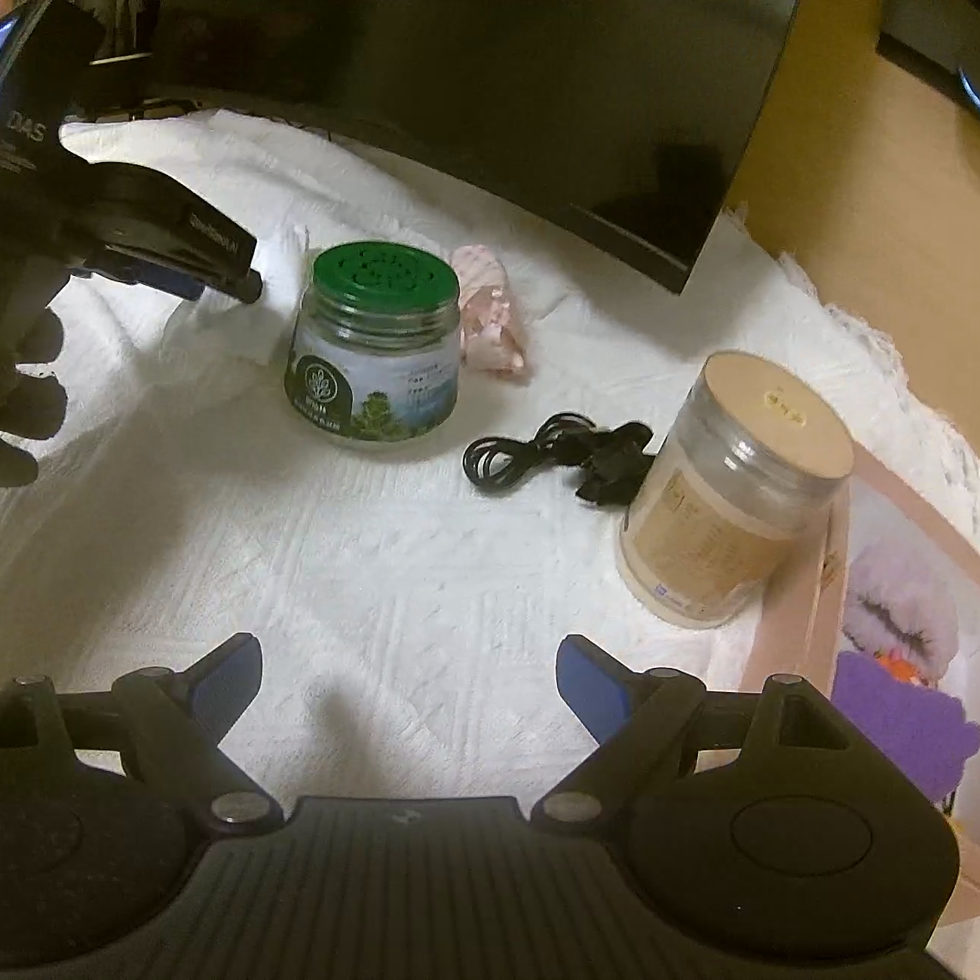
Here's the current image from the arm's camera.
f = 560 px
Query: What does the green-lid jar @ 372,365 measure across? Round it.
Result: 7 centimeters
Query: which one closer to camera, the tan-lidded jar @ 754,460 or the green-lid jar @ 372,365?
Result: The tan-lidded jar
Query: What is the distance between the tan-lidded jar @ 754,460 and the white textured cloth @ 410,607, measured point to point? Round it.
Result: 14 centimeters
